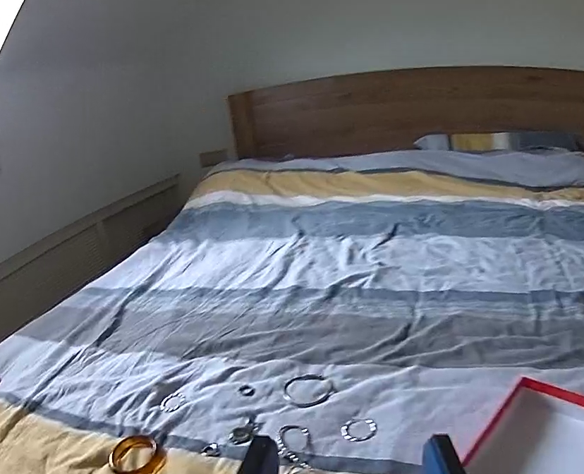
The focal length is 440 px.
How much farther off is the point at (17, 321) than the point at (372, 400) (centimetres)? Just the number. 96
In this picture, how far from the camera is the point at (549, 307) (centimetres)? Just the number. 67
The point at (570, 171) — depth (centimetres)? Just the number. 143
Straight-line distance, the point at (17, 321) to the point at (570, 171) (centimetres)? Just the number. 226
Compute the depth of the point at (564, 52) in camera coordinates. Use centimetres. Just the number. 158
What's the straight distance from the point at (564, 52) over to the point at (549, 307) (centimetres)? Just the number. 155
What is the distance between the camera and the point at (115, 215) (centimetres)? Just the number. 207
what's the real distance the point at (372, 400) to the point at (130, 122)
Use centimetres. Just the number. 206
